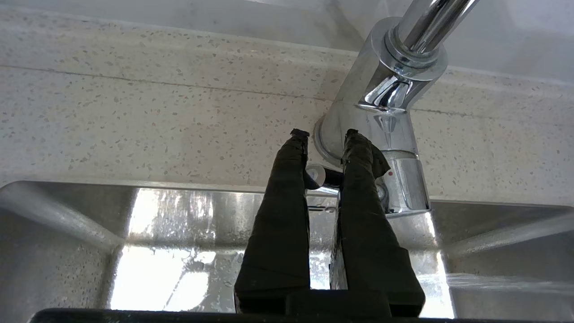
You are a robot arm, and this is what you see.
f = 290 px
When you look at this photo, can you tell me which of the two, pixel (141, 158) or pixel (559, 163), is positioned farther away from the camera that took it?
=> pixel (559, 163)
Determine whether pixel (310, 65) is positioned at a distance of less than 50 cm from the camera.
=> Yes.
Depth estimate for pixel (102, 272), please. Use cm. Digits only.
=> 29.8
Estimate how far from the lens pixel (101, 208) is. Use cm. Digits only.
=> 22.9
